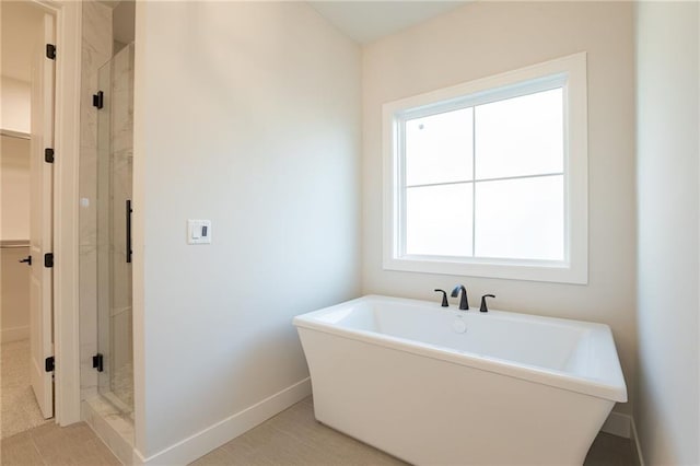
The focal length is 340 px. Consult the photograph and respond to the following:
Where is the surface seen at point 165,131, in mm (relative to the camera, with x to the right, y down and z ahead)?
(-879, -483, 1599)

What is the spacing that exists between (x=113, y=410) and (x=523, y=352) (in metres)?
2.38

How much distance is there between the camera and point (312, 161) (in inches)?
94.0

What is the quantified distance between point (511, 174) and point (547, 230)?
0.44 meters

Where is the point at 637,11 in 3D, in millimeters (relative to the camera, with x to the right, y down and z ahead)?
(1422, -1097, 1659)

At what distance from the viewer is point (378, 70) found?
109 inches

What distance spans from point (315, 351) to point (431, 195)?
4.89ft

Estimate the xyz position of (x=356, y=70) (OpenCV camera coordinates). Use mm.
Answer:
(50, -1361, 2807)

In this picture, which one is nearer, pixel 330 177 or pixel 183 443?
pixel 183 443

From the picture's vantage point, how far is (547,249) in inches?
84.4

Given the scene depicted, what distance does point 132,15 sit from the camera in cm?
220

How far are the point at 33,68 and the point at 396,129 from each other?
101 inches

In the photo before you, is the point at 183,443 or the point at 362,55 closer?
the point at 183,443

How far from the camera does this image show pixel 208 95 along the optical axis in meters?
1.77

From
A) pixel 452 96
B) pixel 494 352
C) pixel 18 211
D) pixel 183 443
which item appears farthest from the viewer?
pixel 18 211

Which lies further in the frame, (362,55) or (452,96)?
(362,55)

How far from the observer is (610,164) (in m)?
1.87

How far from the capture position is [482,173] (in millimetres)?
2406

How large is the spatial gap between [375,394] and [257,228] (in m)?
1.14

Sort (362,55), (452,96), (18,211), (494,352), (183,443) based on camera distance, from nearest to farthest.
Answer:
(183,443), (494,352), (452,96), (362,55), (18,211)

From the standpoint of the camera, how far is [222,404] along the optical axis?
1844 mm

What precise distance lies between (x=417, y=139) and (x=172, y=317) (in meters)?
2.14

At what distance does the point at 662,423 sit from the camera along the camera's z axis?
1149 mm
